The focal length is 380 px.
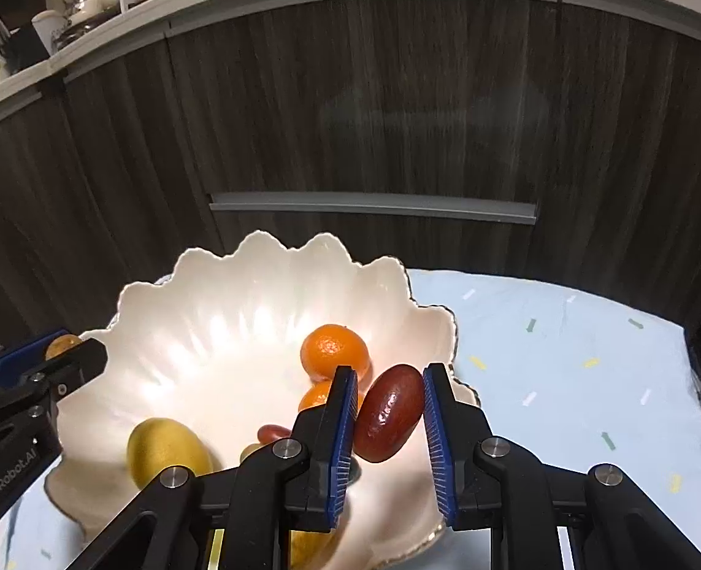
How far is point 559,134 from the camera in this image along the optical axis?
43.0 centimetres

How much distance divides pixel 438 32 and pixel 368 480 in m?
0.484

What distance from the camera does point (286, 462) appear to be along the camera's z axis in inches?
2.81

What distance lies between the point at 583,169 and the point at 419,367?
0.423 metres

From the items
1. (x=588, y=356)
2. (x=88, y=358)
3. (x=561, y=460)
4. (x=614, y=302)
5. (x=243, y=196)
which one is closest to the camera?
(x=88, y=358)

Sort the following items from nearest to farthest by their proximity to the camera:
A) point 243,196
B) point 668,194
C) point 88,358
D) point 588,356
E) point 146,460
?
point 88,358 → point 146,460 → point 588,356 → point 668,194 → point 243,196

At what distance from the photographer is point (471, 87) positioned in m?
0.428

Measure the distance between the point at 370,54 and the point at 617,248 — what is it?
0.490 meters

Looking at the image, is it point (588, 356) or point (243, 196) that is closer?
point (588, 356)

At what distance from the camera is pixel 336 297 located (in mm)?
290

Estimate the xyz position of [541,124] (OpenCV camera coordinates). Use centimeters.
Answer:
(25.4, -21.7, 43.0)

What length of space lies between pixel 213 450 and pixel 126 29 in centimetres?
65.2

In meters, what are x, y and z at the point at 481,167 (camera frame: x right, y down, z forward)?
(0.186, -0.169, 0.501)

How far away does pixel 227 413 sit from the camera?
0.258m

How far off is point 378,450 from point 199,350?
234 millimetres

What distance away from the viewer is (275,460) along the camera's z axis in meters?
0.072

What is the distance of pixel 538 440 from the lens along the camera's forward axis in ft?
0.701

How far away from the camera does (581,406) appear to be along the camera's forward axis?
0.731ft

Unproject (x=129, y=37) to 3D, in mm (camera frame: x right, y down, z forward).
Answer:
(-405, -425, 475)

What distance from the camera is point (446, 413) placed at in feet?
0.289

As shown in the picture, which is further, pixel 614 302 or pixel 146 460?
pixel 614 302

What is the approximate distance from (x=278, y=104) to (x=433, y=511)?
0.548 metres
